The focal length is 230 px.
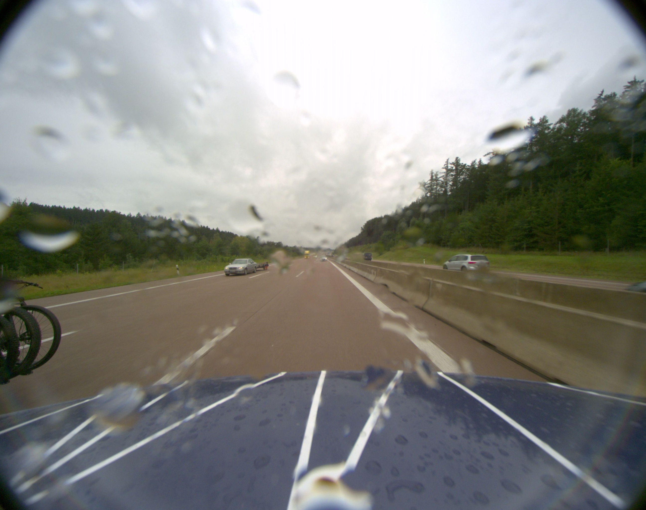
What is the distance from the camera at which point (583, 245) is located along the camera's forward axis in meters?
30.4

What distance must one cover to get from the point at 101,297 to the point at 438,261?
174 feet

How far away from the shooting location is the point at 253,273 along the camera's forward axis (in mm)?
21914

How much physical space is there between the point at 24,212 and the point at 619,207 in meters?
73.6

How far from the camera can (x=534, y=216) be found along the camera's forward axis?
38.1 metres

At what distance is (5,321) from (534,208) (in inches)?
2153

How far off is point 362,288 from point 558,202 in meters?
43.0

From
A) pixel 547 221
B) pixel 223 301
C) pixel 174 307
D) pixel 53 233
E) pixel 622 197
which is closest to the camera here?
pixel 174 307

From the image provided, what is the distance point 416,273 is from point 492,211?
1957 inches

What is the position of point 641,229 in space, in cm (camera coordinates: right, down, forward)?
(3358, -294, 2399)

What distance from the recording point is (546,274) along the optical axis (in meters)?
21.1

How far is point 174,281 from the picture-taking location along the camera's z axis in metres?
16.5

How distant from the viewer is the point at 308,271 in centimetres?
2267

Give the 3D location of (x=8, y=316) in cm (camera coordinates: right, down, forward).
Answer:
(-367, 69, 264)

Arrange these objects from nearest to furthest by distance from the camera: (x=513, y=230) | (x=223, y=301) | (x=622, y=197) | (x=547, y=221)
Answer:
(x=223, y=301) → (x=622, y=197) → (x=547, y=221) → (x=513, y=230)

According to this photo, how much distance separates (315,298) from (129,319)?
5.68m

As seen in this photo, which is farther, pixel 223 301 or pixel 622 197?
pixel 622 197

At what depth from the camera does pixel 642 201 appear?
24119mm

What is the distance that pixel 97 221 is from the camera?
52100 millimetres

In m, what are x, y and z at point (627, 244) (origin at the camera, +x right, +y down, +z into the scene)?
(34.43, -1.43, 25.79)

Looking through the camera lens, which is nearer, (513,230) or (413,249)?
(513,230)

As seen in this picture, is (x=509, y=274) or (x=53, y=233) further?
(x=53, y=233)

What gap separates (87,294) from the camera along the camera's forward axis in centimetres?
1156
